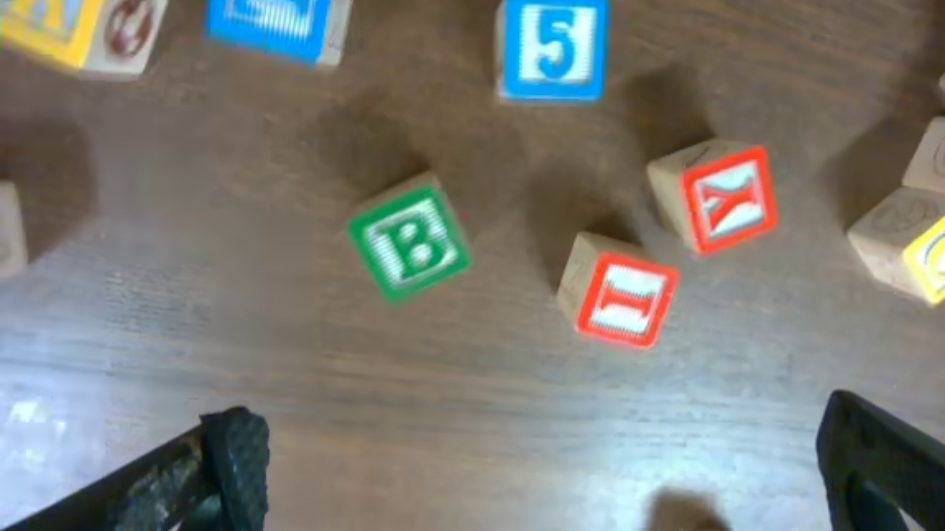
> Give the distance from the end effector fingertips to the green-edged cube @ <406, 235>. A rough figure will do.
88 millimetres.
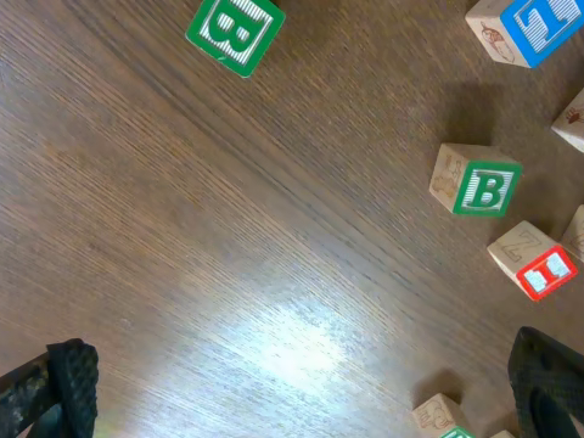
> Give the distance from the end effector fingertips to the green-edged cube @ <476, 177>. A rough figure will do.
148 millimetres.
